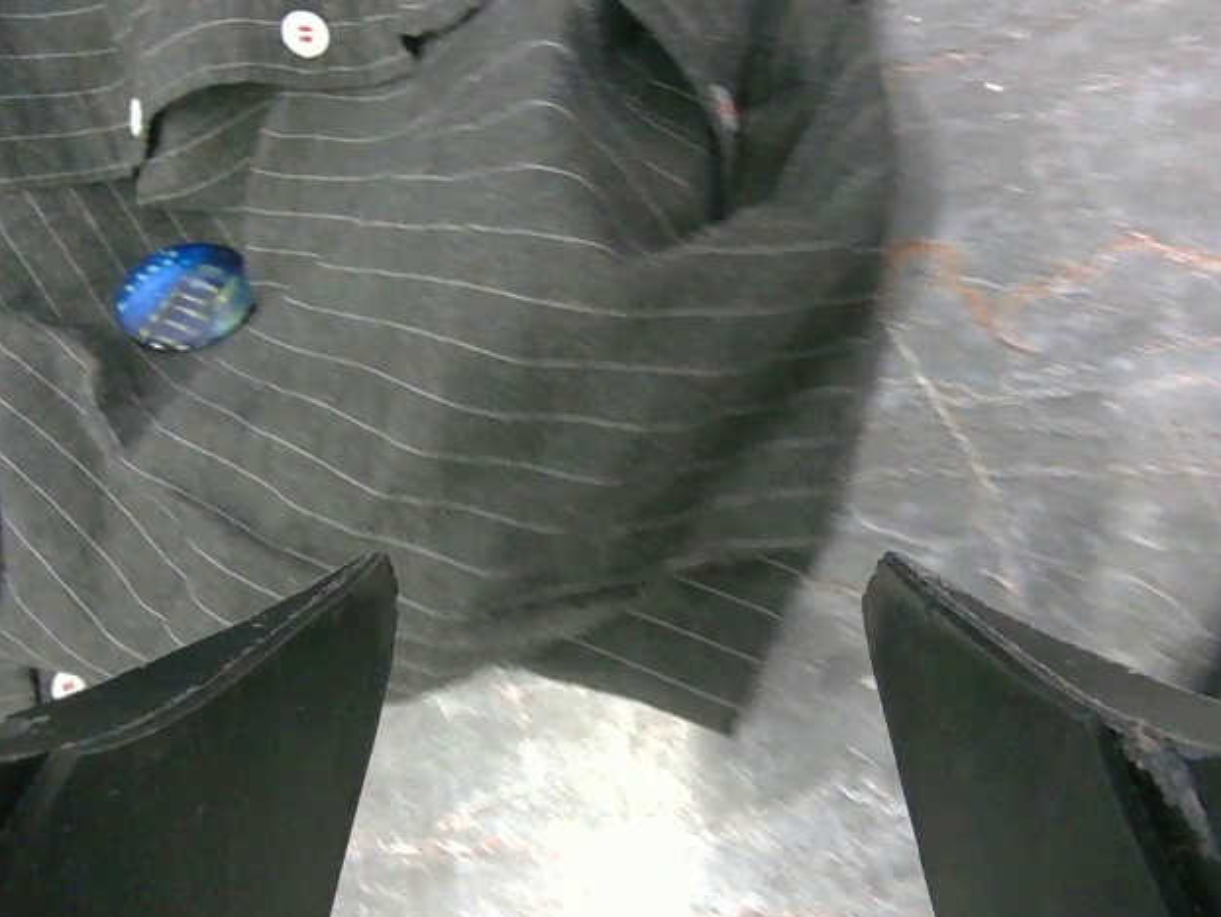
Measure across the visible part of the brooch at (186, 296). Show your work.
Real span ~ 4.2 cm
Edge pixels: (117, 320), (247, 277)
Span in pixels = sqrt((247 - 117)**2 + (320 - 277)**2) = 137 px
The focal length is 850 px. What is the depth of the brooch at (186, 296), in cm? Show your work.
Depth = focal length * real span / span in pixels = 850 * 4.2 / 137 = 26.1 cm
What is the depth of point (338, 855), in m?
0.119
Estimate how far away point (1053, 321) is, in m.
0.196
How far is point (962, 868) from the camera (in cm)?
10.6
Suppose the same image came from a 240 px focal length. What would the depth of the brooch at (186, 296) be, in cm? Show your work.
Depth = focal length * real span / span in pixels = 240 * 4.2 / 137 = 7.4 cm
